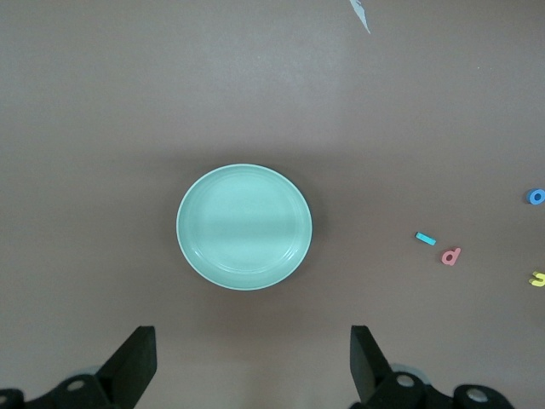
| the green plate at pixel (x=244, y=226) depth value | 20.0 inches |
| the green plate at pixel (x=244, y=226) → the point at (x=88, y=211) length | 9.3 inches |
| estimated 3D distance, the point at (x=186, y=295) to the point at (x=395, y=301) | 13.8 inches |
| true distance the point at (x=127, y=68) to the point at (x=112, y=360) | 16.9 inches |
| deeper object, the point at (x=127, y=68) vs the point at (x=186, y=295) | the point at (x=186, y=295) |
| farthest of the point at (x=112, y=360) and the point at (x=220, y=165) | the point at (x=220, y=165) |
| the point at (x=370, y=94) distance to camera | 18.2 inches |
| depth of the point at (x=88, y=211) | 19.5 inches |
